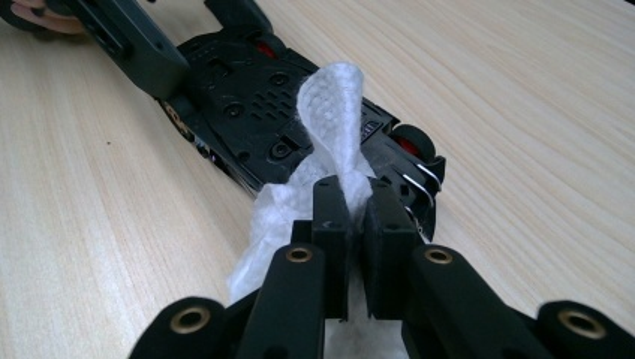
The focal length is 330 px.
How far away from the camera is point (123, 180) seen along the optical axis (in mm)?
157

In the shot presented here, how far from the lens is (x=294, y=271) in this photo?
0.063 m

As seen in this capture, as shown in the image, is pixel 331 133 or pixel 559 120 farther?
pixel 559 120

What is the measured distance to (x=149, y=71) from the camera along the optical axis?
0.417 ft

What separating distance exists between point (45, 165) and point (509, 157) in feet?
0.800

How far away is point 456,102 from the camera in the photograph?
207mm

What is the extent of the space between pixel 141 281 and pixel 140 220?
2.9cm

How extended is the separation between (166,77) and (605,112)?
0.860ft

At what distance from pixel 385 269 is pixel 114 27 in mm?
129

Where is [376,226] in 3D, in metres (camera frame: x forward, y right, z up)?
(0.075, 0.014, -0.011)

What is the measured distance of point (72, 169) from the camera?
0.520 ft

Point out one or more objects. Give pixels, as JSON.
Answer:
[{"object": "white wipe", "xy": [330, 96]}]

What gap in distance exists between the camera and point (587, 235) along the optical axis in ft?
0.522

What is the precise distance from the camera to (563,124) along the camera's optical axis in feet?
0.665

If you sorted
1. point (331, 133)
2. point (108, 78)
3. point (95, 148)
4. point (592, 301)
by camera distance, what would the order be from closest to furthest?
point (331, 133), point (592, 301), point (95, 148), point (108, 78)

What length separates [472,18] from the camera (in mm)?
268

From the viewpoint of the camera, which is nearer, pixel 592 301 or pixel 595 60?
pixel 592 301

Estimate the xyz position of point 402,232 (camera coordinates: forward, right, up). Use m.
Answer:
(0.072, 0.019, -0.012)
